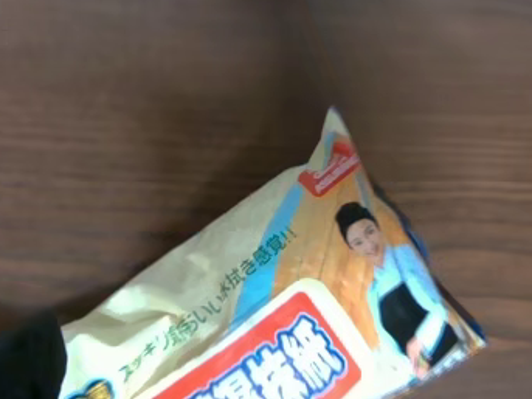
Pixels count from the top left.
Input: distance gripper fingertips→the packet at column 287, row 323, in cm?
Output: Around 10.0 centimeters to the packet at column 287, row 323.
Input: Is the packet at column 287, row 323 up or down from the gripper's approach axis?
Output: It's down.
